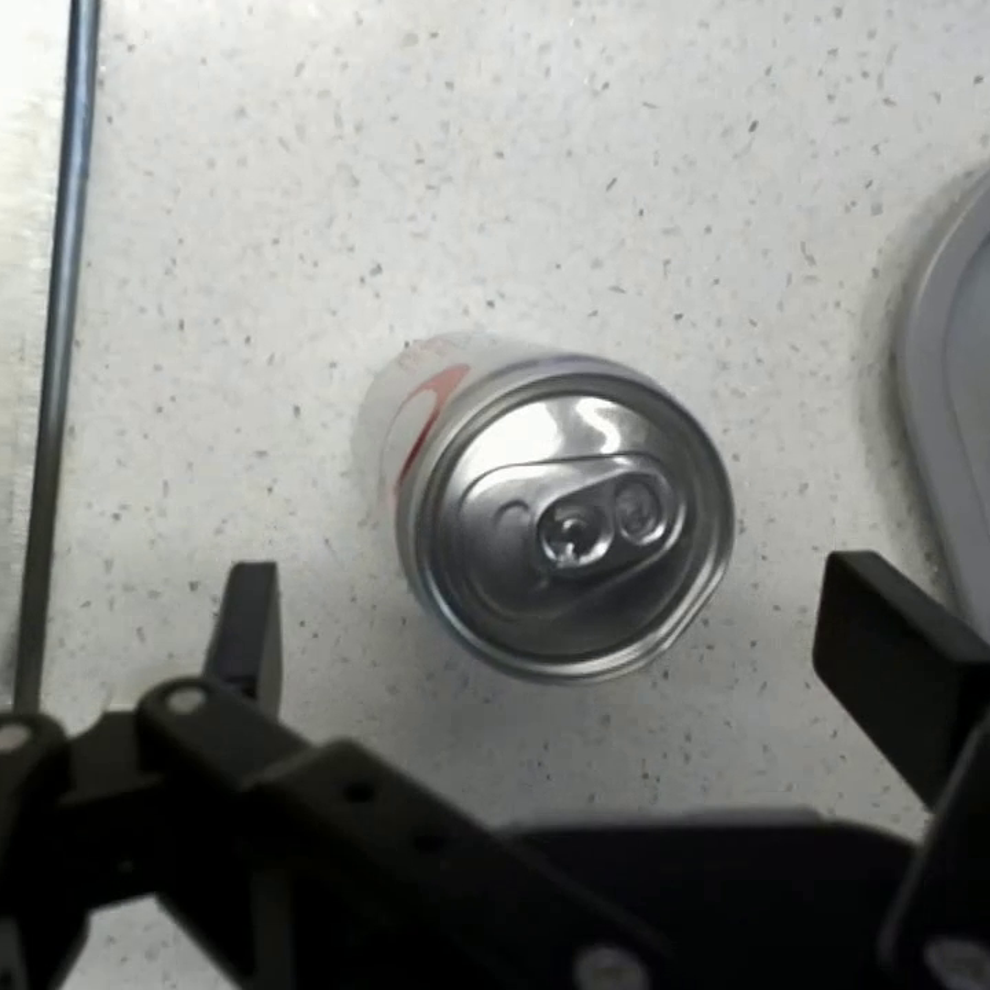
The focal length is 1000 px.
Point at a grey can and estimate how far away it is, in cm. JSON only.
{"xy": [538, 462], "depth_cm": 16.5}
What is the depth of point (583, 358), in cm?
16.6
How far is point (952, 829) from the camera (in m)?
0.08
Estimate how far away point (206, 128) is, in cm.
24.7
